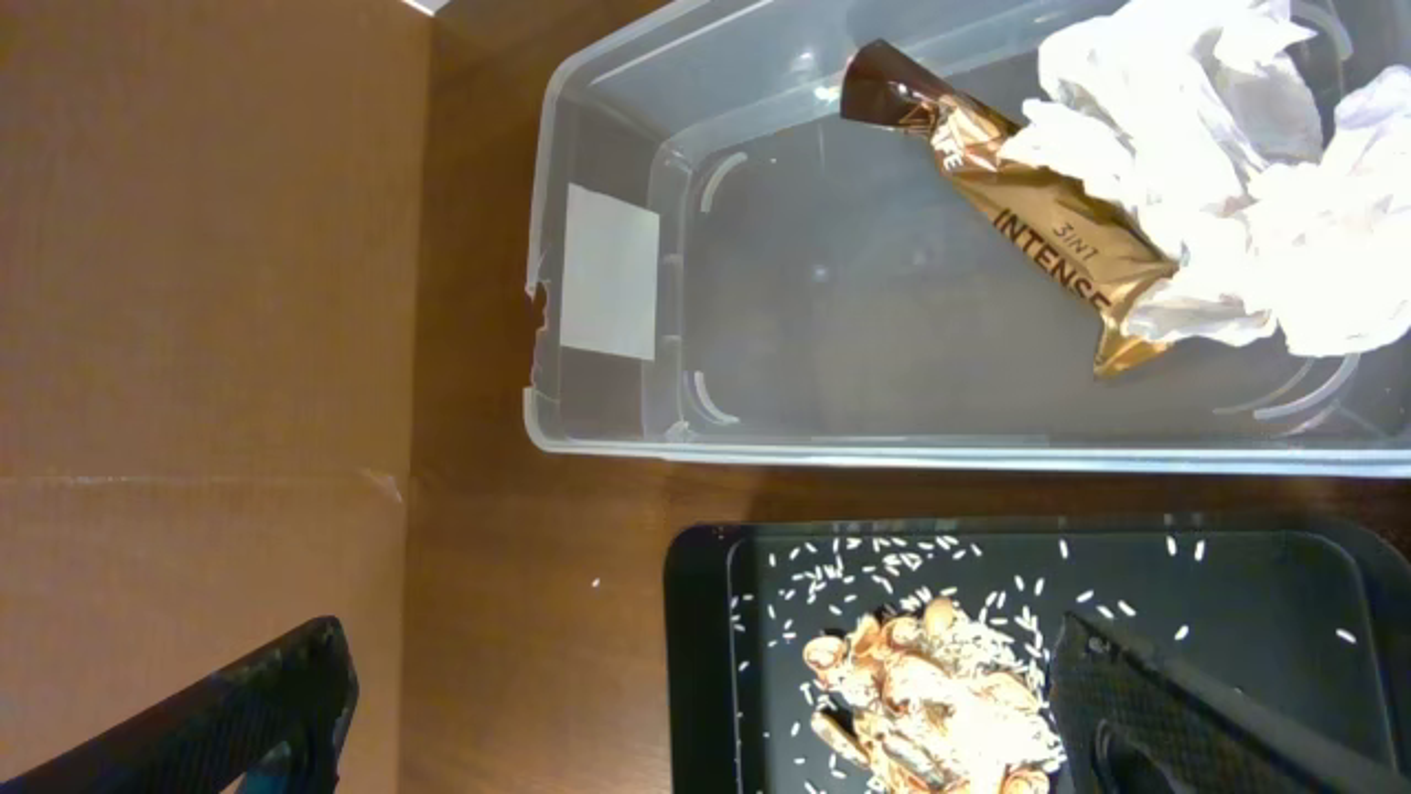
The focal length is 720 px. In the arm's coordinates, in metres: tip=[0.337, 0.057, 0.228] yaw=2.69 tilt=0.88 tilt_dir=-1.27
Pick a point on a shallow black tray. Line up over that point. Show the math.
Shallow black tray: pixel (1295, 576)
Where the gripper would land: (1088, 558)
Gap right in the picture: about 0.060 m
Gap up in the picture: about -0.003 m
Picture right, in the arm's axes = (cos(yaw), sin(yaw)) = (cos(2.69), sin(2.69)) = (-0.900, 0.436)
Picture up, in the arm's axes = (-sin(yaw), cos(yaw)) = (-0.436, -0.900)
Move = gap right * picture right + gap up * picture up = 0.060 * (-0.900, 0.436) + (-0.003) * (-0.436, -0.900) = (-0.053, 0.029) m
New position = tip + move = (0.337, 0.057) + (-0.053, 0.029) = (0.284, 0.086) m
Length of the move = sqrt((-0.053)^2 + 0.029^2) = 0.060 m
Lined up to begin with (within 0.02 m)? 0.060 >= 0.02, so no
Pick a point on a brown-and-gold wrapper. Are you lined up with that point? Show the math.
Brown-and-gold wrapper: pixel (1065, 228)
Where the gripper would land: (1088, 558)
Gap right in the picture: about 0.006 m (as if seen from straight overhead; perspective puts the point's pixel left of the landing spot)
Gap up in the picture: about 0.120 m
Picture right, in the arm's axes = (cos(yaw), sin(yaw)) = (cos(2.69), sin(2.69)) = (-0.900, 0.436)
Picture up, in the arm's axes = (-sin(yaw), cos(yaw)) = (-0.436, -0.900)
Move = gap right * picture right + gap up * picture up = 0.006 * (-0.900, 0.436) + 0.120 * (-0.436, -0.900) = (-0.058, -0.105) m
New position = tip + move = (0.337, 0.057) + (-0.058, -0.105) = (0.279, -0.048) m
Length of the move = sqrt((-0.058)^2 + (-0.105)^2) = 0.120 m
Lined up (within 0.02 m)? 0.120 >= 0.02, so no
